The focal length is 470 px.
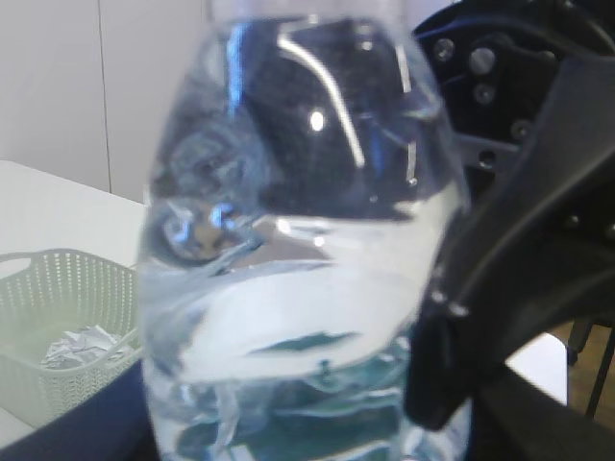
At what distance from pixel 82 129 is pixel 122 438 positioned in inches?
51.83

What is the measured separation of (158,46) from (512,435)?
147.9 centimetres

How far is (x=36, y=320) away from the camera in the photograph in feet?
1.791

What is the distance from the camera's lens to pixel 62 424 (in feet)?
0.230

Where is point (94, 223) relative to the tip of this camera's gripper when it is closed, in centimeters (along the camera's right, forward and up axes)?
(-37.2, 70.3, 1.7)

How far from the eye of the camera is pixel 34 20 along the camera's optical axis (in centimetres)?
104.8

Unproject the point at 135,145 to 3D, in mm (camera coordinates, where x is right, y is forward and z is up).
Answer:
(-510, 1405, 205)

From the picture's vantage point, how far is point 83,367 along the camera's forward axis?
37.7 centimetres

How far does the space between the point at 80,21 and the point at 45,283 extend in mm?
841

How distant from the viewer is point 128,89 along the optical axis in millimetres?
1323

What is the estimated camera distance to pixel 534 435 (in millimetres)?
66

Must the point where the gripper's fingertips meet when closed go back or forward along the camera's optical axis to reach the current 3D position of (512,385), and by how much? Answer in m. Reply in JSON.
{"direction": "back", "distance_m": 0.039}

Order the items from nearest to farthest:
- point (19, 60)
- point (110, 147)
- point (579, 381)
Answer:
1. point (19, 60)
2. point (110, 147)
3. point (579, 381)

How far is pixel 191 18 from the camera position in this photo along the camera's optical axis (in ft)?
4.789

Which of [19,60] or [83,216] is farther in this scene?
[19,60]

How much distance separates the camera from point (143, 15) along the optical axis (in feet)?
4.267

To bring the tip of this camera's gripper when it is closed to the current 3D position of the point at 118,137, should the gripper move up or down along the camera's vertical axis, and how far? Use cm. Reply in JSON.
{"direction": "up", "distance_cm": 24.9}

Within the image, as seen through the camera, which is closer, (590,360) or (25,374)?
(25,374)

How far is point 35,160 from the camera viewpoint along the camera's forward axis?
45.03 inches

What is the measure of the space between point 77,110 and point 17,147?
0.174 meters

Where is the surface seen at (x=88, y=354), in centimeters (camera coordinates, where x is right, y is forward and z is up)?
(-20.4, 44.4, -13.1)

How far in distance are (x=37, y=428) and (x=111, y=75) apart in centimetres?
104.8

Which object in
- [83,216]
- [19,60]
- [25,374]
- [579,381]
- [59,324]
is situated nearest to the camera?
[25,374]

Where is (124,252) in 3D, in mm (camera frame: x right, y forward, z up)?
(-287, 741, -58)

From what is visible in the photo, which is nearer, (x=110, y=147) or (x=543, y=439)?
(x=543, y=439)

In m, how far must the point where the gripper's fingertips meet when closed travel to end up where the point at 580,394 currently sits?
2.004

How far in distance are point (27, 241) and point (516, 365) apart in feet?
2.378
